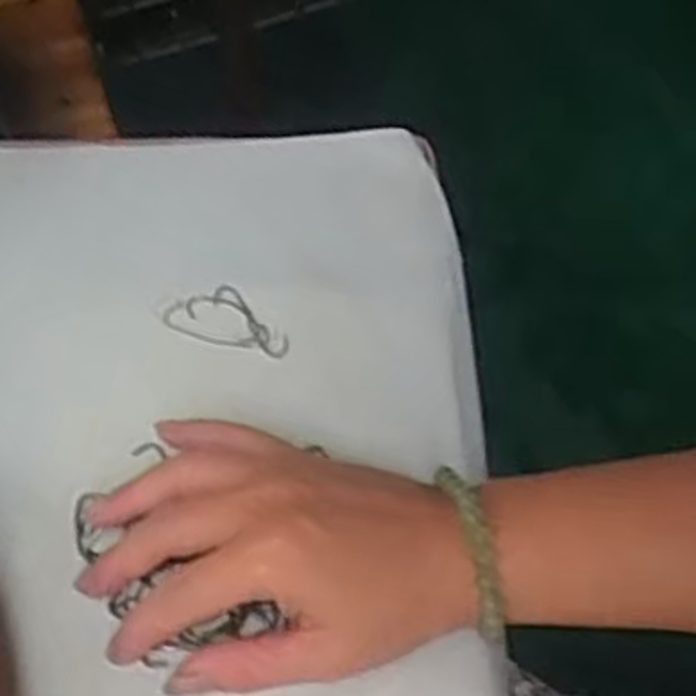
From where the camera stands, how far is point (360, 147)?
1.790ft

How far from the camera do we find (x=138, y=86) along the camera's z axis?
1.312 m

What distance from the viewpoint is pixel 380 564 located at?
372mm

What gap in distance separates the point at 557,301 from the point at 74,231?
1268 millimetres

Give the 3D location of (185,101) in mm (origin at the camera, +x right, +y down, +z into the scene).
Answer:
(-205, -310, 1355)

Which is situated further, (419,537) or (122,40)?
(122,40)

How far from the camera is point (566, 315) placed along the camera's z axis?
1.698 metres

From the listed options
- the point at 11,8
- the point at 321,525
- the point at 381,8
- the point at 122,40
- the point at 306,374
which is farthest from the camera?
the point at 381,8

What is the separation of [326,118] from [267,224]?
1036 millimetres

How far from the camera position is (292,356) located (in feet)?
1.585

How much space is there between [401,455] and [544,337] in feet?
4.046

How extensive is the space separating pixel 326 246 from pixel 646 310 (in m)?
1.285

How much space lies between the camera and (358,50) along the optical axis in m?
1.459

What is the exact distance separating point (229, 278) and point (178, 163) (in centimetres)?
7.7

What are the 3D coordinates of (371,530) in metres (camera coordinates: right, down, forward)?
(0.007, 0.062, 0.377)

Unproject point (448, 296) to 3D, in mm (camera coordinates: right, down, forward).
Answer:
(45, -24, 512)

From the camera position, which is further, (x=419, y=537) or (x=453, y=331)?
(x=453, y=331)

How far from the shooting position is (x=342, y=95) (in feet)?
4.934

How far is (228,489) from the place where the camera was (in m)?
0.394

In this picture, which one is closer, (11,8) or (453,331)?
(453,331)

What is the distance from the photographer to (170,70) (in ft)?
4.305

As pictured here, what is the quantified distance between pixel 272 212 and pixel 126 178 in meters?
0.075

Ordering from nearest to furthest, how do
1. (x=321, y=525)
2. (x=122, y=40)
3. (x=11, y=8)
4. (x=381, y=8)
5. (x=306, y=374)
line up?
1. (x=321, y=525)
2. (x=306, y=374)
3. (x=11, y=8)
4. (x=122, y=40)
5. (x=381, y=8)
